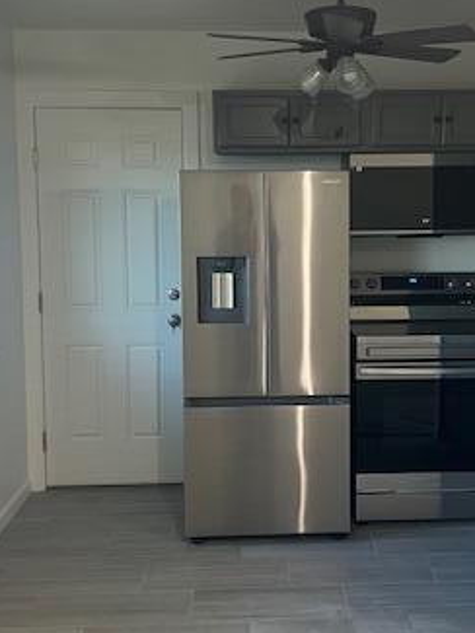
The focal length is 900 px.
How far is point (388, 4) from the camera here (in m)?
3.94

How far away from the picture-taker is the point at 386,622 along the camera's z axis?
326 cm

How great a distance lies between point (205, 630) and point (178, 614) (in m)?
0.17

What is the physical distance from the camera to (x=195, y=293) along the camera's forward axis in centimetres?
399

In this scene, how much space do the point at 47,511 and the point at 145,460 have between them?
59cm

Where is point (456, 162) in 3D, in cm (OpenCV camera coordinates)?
(109, -77, 441)

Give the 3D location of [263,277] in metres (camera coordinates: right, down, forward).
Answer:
(0.12, -0.17, 3.97)

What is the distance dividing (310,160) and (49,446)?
81.4 inches

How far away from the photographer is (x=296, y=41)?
3485 mm

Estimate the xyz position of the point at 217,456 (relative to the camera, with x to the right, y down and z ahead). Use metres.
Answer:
(-0.09, 0.63, 4.09)

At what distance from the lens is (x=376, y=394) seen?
4178 millimetres

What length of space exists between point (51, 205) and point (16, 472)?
4.53ft

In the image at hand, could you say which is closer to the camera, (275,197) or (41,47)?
(275,197)

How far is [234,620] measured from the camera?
131 inches

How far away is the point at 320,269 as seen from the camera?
3.97 meters

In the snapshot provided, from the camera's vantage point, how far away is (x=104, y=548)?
409 centimetres

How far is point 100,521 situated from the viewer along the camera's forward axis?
14.5 feet

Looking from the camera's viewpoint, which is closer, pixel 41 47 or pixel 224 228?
pixel 224 228

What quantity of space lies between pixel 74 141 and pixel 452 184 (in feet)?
6.43

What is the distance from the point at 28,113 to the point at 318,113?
4.96ft
